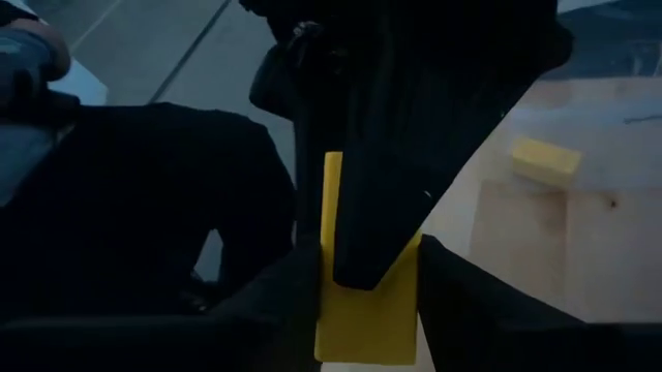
camera distance: the spot at x=575, y=310 less than the spot at x=494, y=102?

no

is the spot at x=200, y=21 more distant from the lens than the spot at x=344, y=164

yes

Guess how far the spot at x=240, y=91 is from the lens. Tell me briefly.

Roughly 173.5 centimetres from the viewpoint.

When you look at this picture and think about how far things are from the camera, which would you say is nearer, the spot at x=203, y=57 or the spot at x=642, y=124? Answer in a sentence.

The spot at x=642, y=124 is closer.

Estimate the distance that separates the spot at x=344, y=164 and the spot at x=494, y=102. Tell me briefly.

Around 4.5 centimetres, point to point.

dist the spot at x=203, y=57 to the spot at x=642, y=124? Tell me briefly.

Best guess: 217.3 centimetres.

